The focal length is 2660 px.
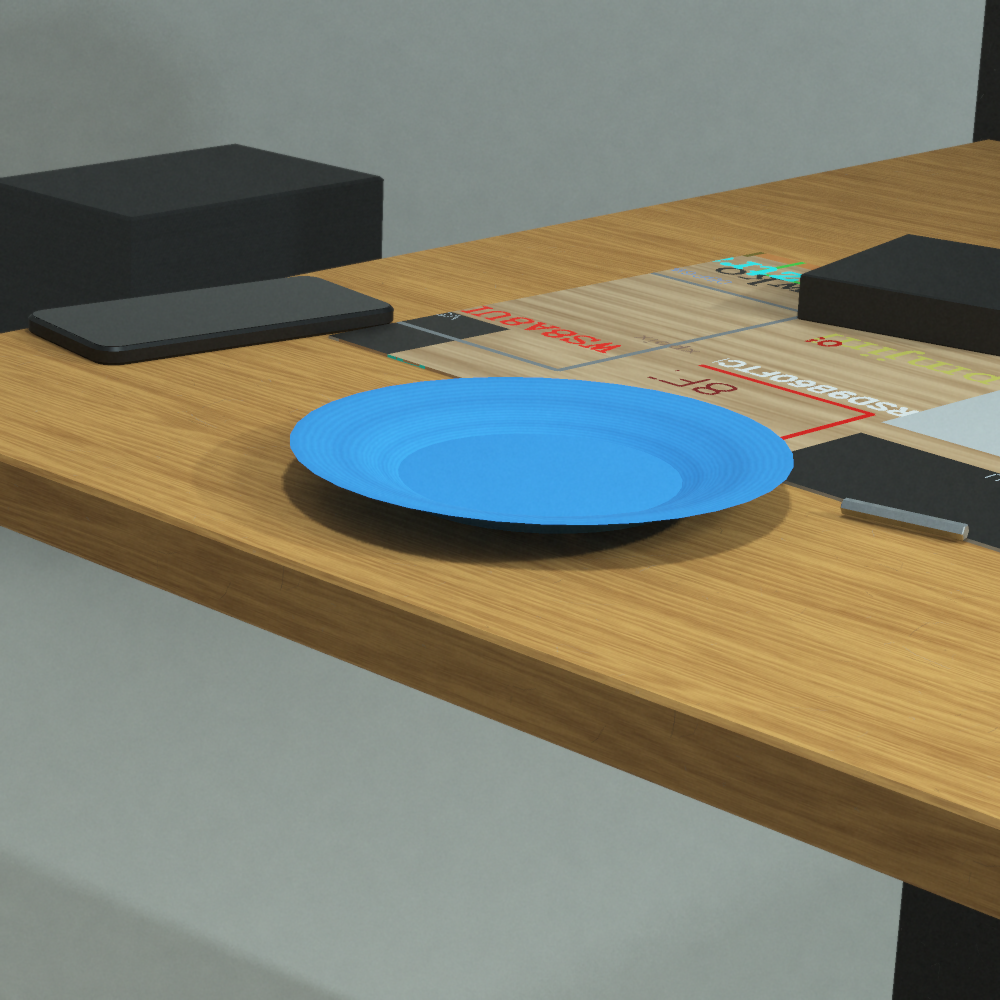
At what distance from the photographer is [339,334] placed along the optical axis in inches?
46.19

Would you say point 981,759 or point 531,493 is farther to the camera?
point 531,493

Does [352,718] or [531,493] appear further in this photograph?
[352,718]

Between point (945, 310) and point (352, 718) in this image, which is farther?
point (352, 718)

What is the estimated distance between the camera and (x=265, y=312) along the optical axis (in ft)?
3.863

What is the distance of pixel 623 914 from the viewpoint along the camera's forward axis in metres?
2.462

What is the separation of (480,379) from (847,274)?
248 mm

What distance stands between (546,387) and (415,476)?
0.338 feet

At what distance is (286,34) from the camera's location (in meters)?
4.373

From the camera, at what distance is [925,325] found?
1.196m

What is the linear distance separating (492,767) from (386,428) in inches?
70.59

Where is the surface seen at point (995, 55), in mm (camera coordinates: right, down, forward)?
(316, -283, 1697)

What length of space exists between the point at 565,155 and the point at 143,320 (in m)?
3.216

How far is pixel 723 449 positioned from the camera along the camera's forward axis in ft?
3.248

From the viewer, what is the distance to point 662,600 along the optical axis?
0.869m

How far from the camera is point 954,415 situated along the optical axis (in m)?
1.087

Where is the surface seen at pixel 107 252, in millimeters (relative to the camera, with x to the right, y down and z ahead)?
(-482, -304, 3271)

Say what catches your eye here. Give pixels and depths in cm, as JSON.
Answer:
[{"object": "plate", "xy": [541, 452], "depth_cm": 100.2}]
